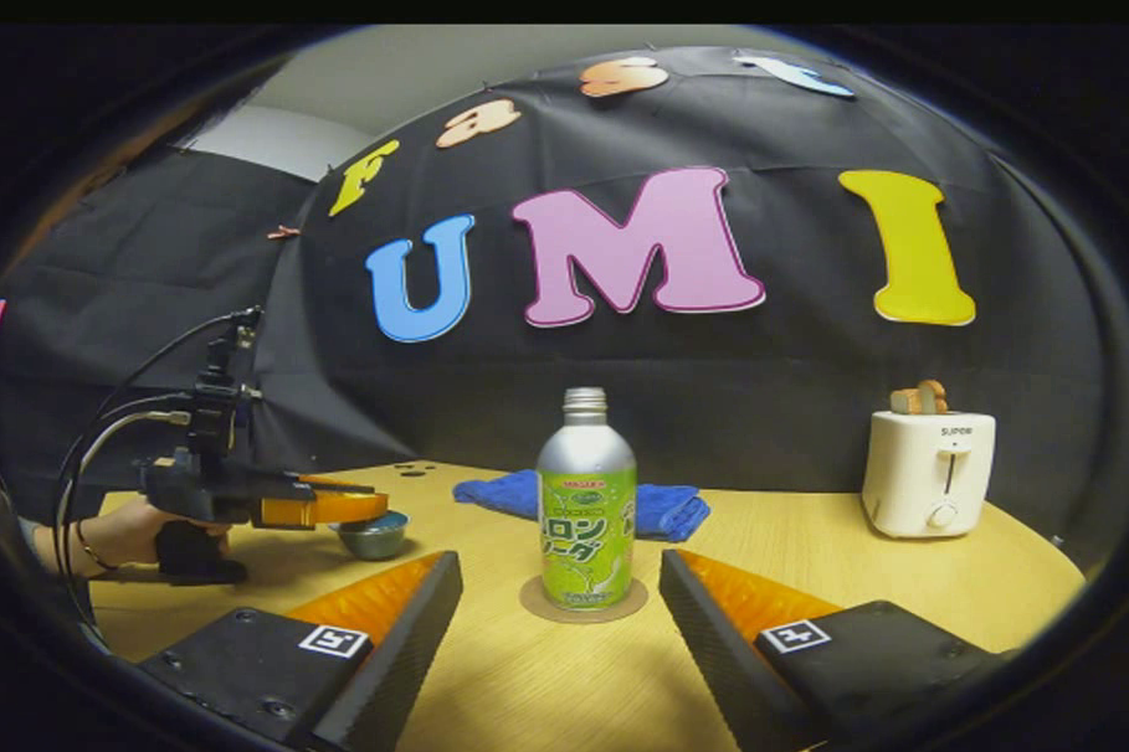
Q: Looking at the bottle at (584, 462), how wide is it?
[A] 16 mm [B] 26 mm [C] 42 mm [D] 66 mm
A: D
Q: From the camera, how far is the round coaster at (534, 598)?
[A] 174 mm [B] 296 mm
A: B
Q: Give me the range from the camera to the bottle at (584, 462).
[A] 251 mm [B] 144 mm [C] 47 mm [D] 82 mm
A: A
